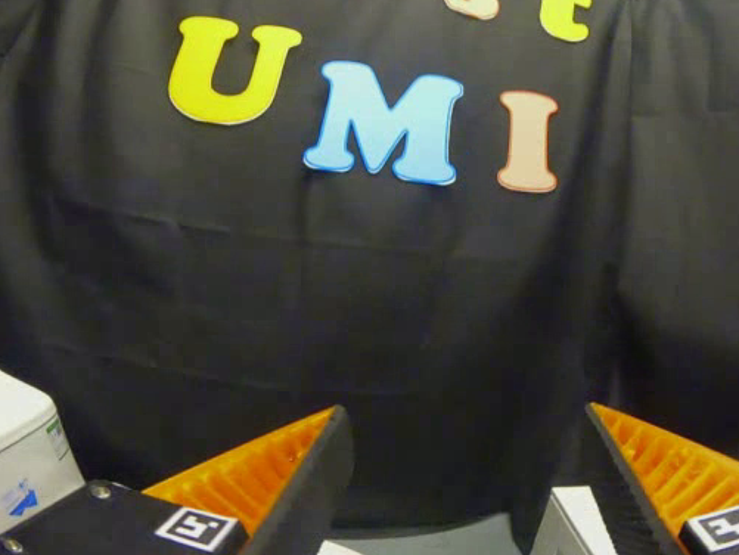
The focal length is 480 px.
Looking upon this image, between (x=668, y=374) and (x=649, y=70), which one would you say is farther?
(x=649, y=70)

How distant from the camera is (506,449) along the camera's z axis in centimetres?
121.3

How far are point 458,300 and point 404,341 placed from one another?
0.554 feet

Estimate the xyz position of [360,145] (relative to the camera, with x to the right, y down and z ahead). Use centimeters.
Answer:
(-2.8, -34.9, 109.1)

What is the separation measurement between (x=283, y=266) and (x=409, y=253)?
28.7cm

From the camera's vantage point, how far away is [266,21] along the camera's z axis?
1.085 m

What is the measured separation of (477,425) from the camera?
1.176 m

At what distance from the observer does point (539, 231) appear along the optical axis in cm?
115.5

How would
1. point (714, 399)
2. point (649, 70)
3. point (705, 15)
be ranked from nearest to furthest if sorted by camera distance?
point (714, 399)
point (705, 15)
point (649, 70)

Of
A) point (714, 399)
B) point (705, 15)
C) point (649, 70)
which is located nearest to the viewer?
point (714, 399)

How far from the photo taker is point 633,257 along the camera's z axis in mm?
1007

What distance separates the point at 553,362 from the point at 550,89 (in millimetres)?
854

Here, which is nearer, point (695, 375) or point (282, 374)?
point (695, 375)

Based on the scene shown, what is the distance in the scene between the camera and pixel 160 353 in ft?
3.379

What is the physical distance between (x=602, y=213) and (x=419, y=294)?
1.719ft

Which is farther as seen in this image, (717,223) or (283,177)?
(283,177)

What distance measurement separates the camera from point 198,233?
1.040m

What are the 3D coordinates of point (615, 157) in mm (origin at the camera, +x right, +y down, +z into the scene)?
(642, -356, 1114)

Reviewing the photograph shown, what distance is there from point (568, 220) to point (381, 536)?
43.91 inches

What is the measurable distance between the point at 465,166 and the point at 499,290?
1.173 feet

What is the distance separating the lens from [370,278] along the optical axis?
1.093 m

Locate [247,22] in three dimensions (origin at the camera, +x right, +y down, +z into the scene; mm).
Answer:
(-361, -731, 1076)

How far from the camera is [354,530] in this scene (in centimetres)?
114.2
